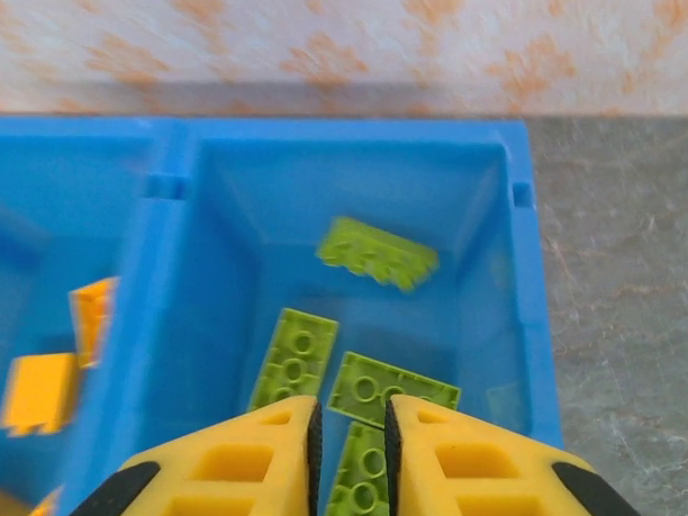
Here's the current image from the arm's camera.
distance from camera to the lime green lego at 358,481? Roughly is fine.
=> 0.22 meters.
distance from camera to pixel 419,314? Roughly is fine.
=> 0.27 meters.
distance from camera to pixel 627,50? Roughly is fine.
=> 0.27 meters.
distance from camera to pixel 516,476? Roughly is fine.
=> 0.06 meters.
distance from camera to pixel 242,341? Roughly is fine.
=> 0.25 meters.
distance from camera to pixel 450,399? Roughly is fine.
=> 0.23 meters.
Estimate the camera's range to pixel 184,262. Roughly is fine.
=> 0.18 meters.
